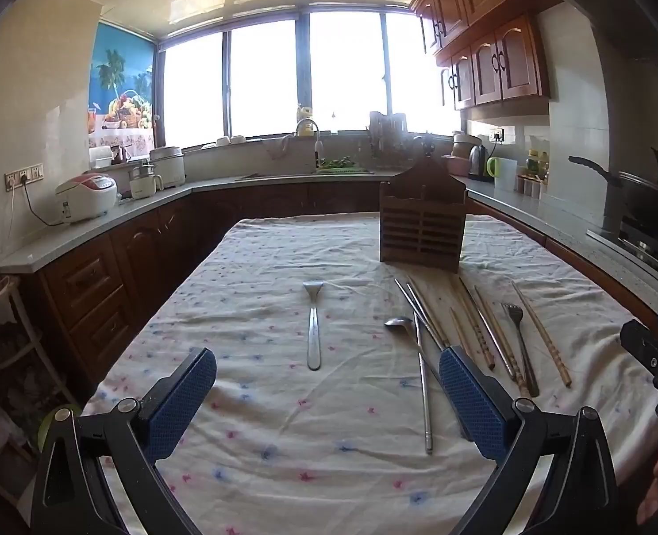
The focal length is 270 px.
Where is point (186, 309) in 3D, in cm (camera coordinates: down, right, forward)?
(5.7, -19.8, 33.9)

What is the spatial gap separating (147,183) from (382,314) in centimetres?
152.9

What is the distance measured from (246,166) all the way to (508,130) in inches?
72.94

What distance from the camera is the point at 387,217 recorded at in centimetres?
44.1

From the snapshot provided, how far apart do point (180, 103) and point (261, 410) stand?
8.407 ft

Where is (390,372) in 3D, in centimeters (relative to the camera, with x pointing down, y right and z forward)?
(9.8, 5.8, 23.8)

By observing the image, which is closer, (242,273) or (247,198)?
(242,273)

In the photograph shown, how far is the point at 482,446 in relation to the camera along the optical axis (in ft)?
0.200

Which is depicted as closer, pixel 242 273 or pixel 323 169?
pixel 242 273

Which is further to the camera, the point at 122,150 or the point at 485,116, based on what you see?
the point at 485,116

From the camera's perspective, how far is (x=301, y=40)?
1634 millimetres

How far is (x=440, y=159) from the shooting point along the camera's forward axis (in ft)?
5.660

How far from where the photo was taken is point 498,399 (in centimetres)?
6.5

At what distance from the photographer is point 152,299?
108.2cm

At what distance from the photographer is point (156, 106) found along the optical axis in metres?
1.747

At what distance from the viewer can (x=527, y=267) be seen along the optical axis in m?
0.428

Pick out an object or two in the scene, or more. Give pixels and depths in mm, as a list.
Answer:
- spoon (400, 323): 300 mm
- lone fork (314, 322): 315 mm

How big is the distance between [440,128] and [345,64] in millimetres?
923
